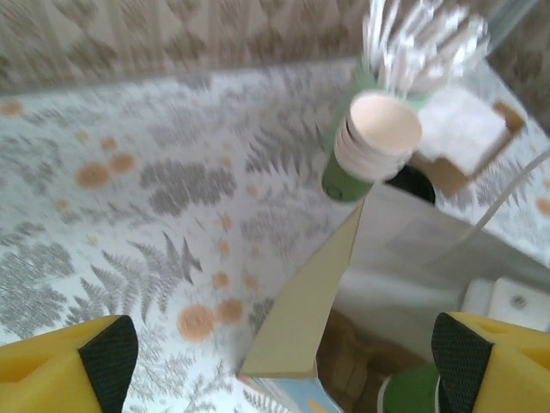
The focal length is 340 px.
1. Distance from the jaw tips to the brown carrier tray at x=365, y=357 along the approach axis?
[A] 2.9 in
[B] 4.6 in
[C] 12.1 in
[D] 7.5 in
D
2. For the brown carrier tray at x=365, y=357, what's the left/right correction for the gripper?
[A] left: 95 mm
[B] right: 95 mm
B
